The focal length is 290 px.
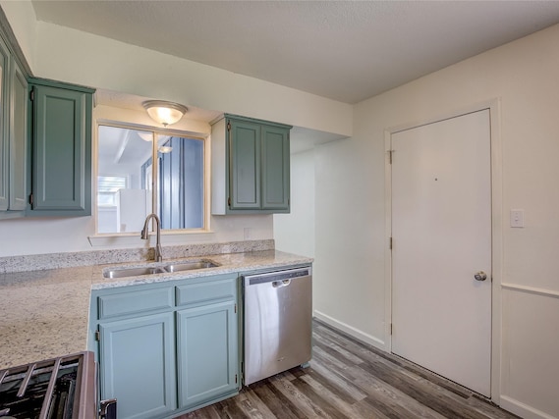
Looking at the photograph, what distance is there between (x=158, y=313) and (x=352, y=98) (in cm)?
260

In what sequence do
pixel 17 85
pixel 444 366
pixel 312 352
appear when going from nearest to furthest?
1. pixel 17 85
2. pixel 444 366
3. pixel 312 352

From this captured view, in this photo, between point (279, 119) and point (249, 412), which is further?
point (279, 119)

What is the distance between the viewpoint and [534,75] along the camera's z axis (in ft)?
6.04

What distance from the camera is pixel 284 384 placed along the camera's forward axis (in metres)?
2.28

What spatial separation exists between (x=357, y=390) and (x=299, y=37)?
2546 millimetres

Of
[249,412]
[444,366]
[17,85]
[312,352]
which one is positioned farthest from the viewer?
[312,352]

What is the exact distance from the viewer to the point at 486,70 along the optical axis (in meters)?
2.07

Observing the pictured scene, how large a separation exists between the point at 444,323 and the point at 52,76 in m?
3.25

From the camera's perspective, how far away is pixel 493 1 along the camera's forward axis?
1.58m

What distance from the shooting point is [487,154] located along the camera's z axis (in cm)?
205

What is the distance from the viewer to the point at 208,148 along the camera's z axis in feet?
9.03

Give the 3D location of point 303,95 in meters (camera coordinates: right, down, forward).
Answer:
(0.23, -1.11, 2.85)

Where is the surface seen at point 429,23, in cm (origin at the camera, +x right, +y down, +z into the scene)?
(92, -114, 178)

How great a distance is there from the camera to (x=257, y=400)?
6.84 ft

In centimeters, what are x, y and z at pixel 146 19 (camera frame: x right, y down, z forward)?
(-80, -115, 177)

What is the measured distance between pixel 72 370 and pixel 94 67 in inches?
74.1

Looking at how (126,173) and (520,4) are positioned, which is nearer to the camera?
(520,4)

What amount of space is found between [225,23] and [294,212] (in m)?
2.73

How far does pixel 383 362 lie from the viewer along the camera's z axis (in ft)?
8.45

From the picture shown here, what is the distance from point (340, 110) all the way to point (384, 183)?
0.94 meters

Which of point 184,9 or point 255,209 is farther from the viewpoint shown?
point 255,209

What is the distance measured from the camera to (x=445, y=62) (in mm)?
2235
